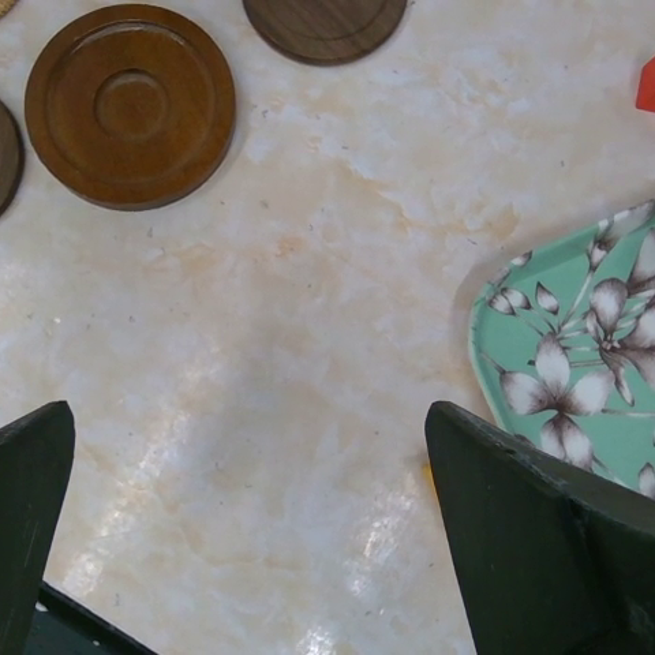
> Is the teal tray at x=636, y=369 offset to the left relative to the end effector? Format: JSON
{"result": false}
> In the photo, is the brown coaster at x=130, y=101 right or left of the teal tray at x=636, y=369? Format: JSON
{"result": "left"}
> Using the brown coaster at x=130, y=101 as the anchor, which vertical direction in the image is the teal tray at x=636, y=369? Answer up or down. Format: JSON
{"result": "down"}
